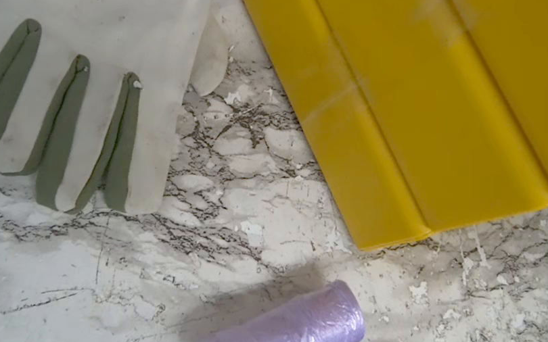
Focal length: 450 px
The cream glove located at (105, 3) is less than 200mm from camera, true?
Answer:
No.
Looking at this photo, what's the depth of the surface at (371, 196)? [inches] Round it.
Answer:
Close to 11in.
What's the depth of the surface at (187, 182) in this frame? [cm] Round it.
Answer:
The depth is 29cm.
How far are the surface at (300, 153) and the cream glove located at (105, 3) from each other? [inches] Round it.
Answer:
I get 7in.
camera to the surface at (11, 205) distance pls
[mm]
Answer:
Maybe 250mm.
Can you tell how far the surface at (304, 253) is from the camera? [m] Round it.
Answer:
Its depth is about 0.31m.
